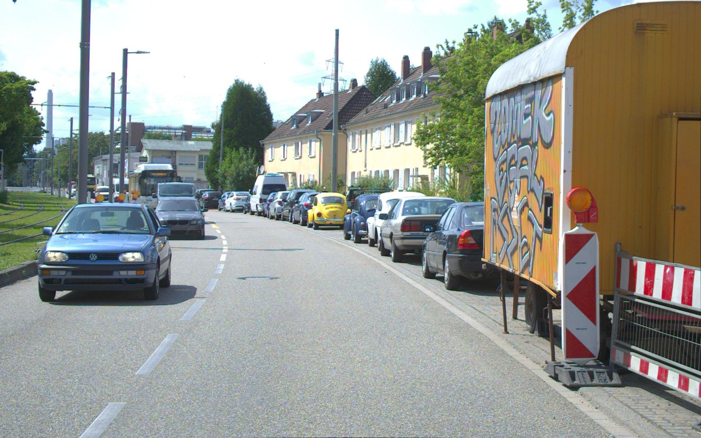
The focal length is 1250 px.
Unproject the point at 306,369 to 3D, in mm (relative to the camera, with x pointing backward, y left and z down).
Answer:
(-10850, 357, 1336)

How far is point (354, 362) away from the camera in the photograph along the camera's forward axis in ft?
36.9

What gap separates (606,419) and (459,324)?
19.4ft

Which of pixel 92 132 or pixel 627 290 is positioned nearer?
pixel 627 290

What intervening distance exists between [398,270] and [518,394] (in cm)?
1449

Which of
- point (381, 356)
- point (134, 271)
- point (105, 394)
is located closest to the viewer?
point (105, 394)

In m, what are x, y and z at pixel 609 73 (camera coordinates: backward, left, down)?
(-10.14, -2.12, -1.13)

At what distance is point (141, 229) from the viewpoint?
18702 millimetres

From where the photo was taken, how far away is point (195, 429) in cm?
809

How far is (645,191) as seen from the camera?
10179mm

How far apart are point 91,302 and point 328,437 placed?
988 cm

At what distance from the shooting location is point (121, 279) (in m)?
17.8

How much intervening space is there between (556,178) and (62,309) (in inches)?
305

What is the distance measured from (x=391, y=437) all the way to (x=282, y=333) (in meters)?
5.65

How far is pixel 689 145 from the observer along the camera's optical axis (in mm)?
9851

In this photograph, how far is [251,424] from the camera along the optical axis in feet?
27.1

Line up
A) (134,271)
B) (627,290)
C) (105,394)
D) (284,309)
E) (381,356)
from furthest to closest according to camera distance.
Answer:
(134,271)
(284,309)
(381,356)
(627,290)
(105,394)

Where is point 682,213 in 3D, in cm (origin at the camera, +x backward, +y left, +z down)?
(-984, -263, -1)

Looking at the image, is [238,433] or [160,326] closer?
[238,433]

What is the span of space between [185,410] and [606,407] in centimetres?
335

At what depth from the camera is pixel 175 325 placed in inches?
562

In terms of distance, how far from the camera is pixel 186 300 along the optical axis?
57.1 ft

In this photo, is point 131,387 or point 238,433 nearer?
point 238,433
